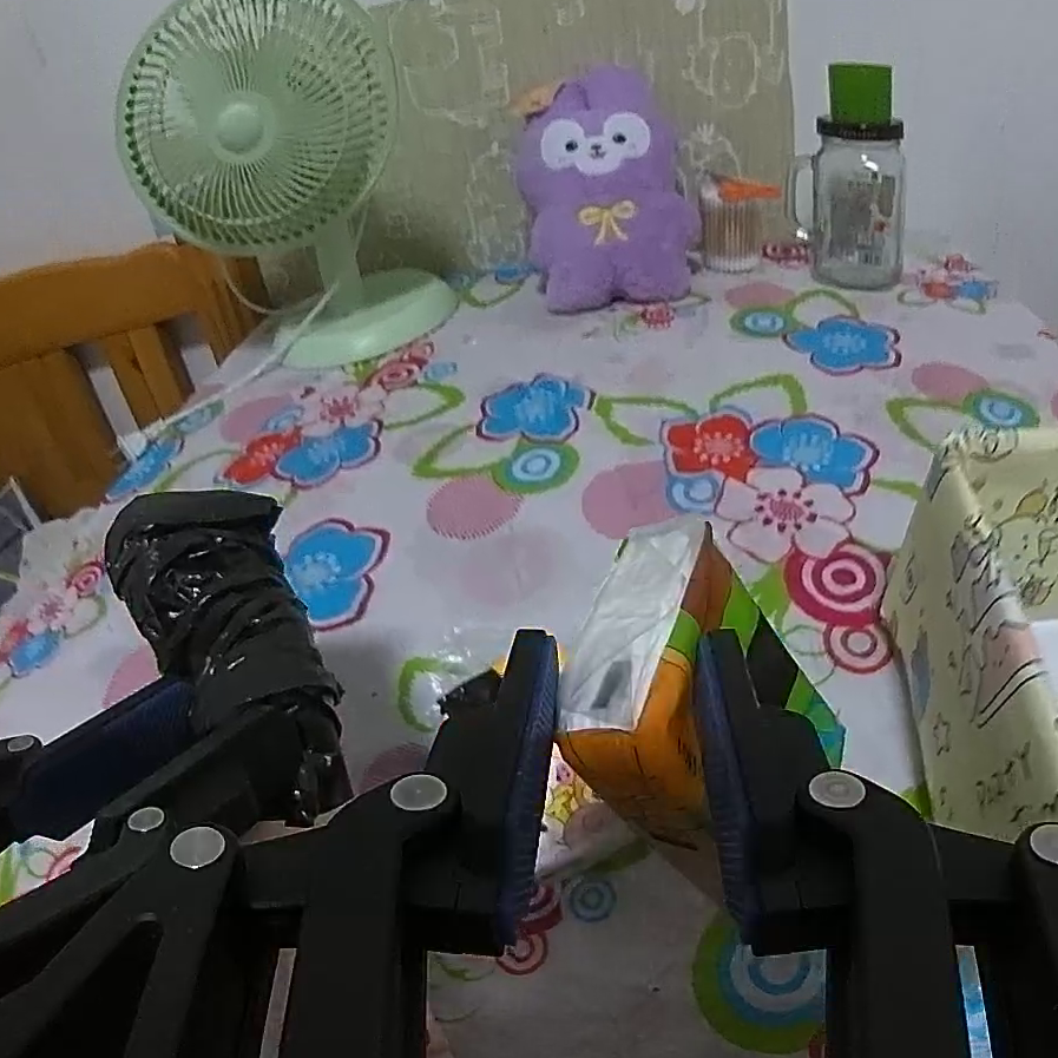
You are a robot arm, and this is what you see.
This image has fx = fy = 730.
To fit around the purple plush at column 612, row 223, the fingers should spread 4.9 inches.
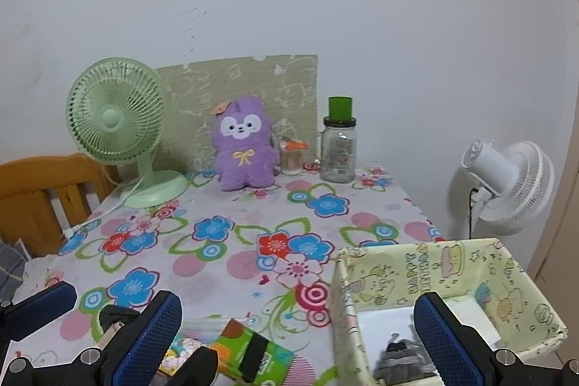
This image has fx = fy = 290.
To fit around the purple plush toy at column 245, row 159, the fingers should spread 5.0 inches.
